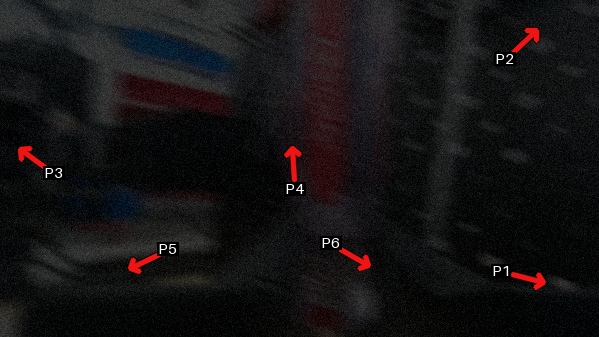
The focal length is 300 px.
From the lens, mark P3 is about 26.0 cm away.
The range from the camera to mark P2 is 14.0 cm.
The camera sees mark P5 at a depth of 52.7 cm.
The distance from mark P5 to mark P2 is 61.3 cm.
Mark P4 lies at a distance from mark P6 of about 4.1 cm.
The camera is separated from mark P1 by 13.2 cm.
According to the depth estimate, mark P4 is 8.8 cm from the camera.
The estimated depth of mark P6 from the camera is 8.8 cm.
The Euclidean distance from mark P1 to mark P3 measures 38.1 cm.
